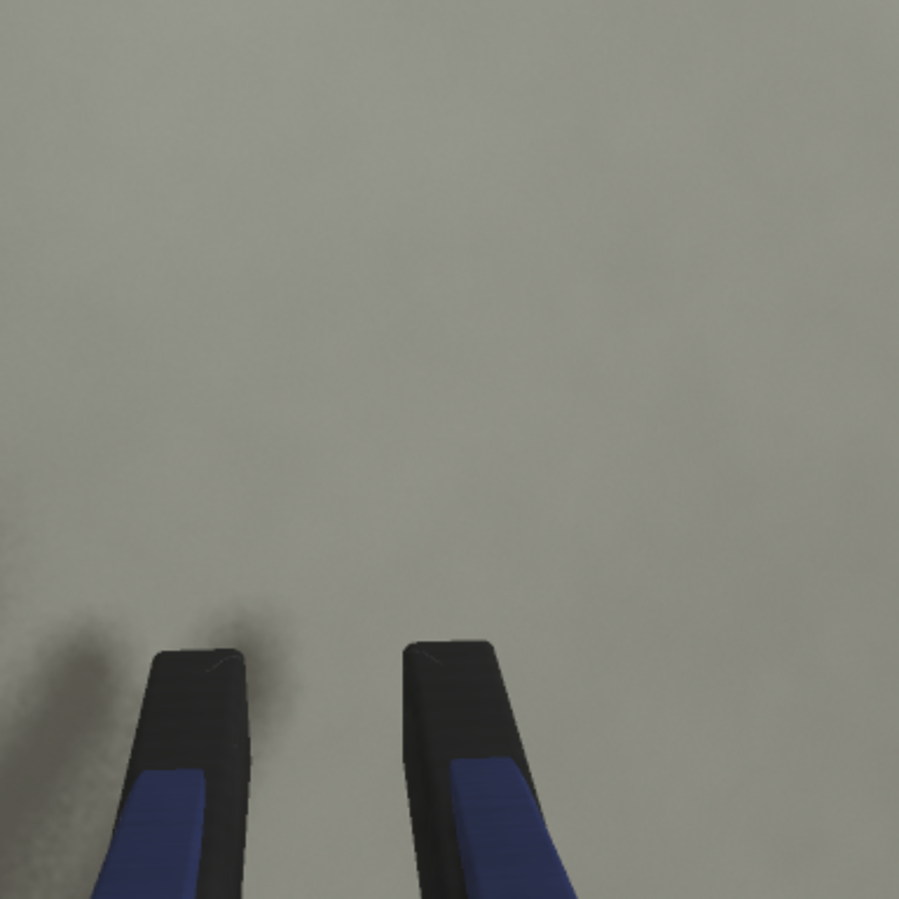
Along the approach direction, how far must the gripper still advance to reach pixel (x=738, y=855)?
6.7 cm
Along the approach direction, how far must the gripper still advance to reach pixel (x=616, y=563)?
7.6 cm
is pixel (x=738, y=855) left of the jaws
no
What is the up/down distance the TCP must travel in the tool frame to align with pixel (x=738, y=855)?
down: 8.7 cm
